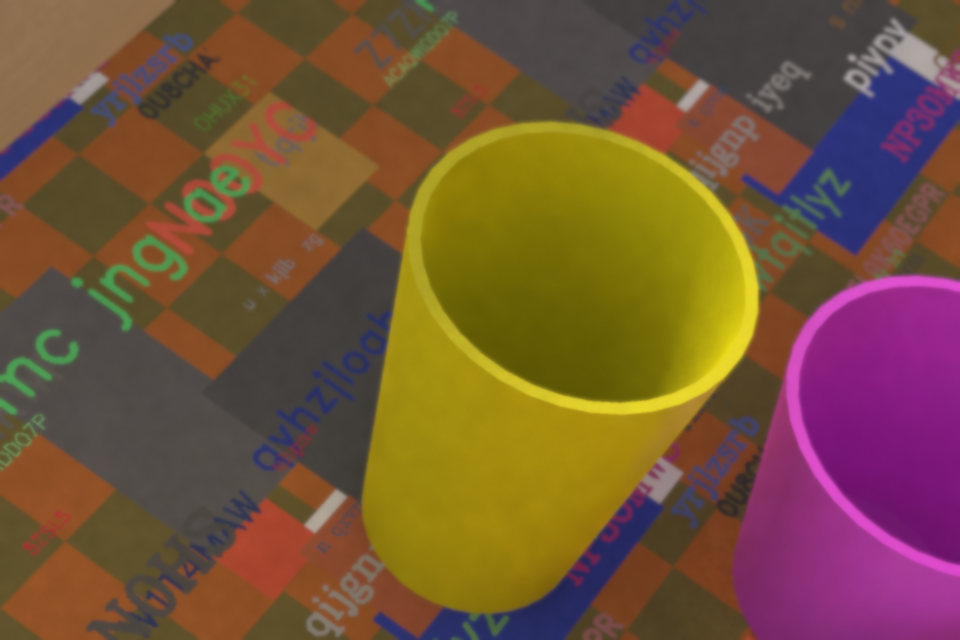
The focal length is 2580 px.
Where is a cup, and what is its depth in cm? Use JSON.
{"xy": [563, 312], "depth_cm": 63.5}
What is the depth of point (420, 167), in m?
0.721
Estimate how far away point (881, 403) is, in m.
0.661
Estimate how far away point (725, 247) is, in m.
0.589
